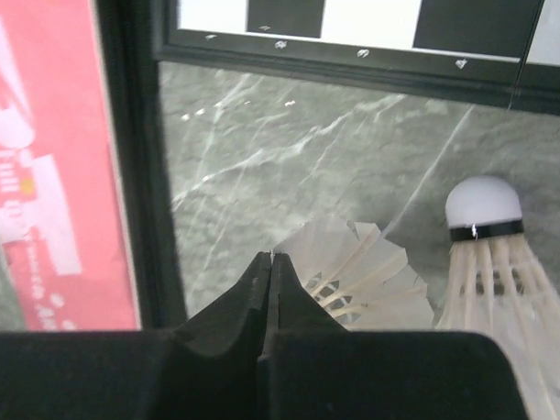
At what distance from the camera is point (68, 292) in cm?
28.9

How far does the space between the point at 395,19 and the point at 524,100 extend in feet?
0.17

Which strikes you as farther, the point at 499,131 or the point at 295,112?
the point at 295,112

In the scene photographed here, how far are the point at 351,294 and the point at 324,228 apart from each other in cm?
3.1

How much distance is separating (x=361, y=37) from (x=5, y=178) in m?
0.27

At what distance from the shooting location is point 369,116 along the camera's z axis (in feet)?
0.58

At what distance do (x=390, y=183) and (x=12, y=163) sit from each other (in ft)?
0.85

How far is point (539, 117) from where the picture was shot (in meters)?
0.15

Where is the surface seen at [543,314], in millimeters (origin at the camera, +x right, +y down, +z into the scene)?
(94, 37, 138)

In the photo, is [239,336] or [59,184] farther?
[59,184]

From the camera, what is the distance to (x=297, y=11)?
0.16m

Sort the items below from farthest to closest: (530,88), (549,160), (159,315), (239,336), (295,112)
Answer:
(159,315), (295,112), (549,160), (530,88), (239,336)

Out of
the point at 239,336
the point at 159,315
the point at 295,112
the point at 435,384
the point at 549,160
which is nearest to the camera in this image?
the point at 435,384

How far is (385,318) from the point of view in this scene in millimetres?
170

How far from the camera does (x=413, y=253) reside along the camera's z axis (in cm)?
18.5

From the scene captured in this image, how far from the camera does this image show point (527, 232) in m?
0.16

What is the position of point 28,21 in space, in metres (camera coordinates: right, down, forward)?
(-0.149, -0.112, 0.236)

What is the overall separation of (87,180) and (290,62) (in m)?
0.16

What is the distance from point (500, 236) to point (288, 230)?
4.07 inches

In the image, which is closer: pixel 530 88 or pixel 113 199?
pixel 530 88

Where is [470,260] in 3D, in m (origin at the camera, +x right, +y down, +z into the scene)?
(0.073, 0.019, 0.150)

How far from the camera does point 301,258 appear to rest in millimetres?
170

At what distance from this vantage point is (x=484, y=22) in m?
0.13
